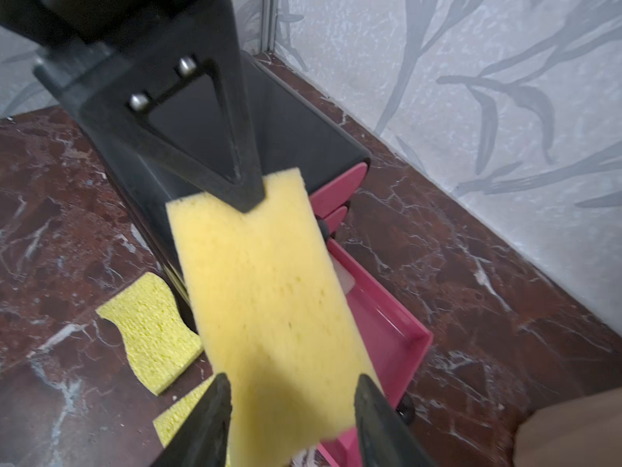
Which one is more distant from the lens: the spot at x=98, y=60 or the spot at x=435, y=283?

the spot at x=435, y=283

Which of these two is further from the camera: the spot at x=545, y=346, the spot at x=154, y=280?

the spot at x=545, y=346

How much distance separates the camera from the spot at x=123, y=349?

27.0 centimeters

